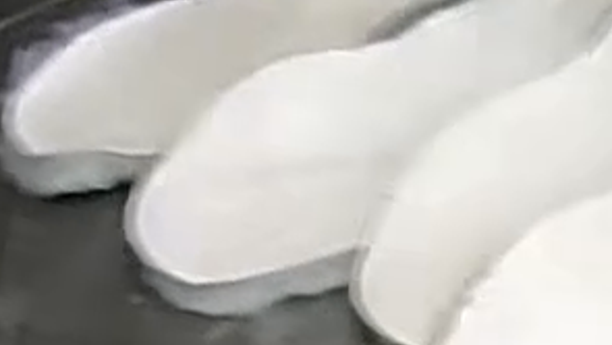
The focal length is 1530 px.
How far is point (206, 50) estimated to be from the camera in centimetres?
66.5

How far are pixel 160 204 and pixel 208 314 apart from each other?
4.7 centimetres

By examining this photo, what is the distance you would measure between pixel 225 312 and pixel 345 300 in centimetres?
4.5

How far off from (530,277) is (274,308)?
0.097m

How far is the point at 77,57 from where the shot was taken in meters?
0.657

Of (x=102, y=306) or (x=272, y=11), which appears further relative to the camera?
(x=272, y=11)

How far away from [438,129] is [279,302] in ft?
0.311

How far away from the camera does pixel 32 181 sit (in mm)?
616

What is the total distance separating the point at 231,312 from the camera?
1.879 feet

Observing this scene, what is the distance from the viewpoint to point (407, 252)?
0.565m

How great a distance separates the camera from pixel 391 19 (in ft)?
2.196

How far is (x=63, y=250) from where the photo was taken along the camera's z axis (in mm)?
605

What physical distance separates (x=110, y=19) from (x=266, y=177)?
0.446 feet

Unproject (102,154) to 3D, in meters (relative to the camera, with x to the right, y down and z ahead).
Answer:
(-0.082, -0.007, 0.617)

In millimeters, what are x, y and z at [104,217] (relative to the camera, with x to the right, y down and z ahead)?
(-81, 18, 616)

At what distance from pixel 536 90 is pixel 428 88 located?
42 millimetres

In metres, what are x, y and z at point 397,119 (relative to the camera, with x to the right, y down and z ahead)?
(0.036, -0.021, 0.604)

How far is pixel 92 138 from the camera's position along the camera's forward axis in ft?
2.043

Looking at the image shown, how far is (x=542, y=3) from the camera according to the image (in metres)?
0.664

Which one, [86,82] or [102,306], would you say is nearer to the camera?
[102,306]
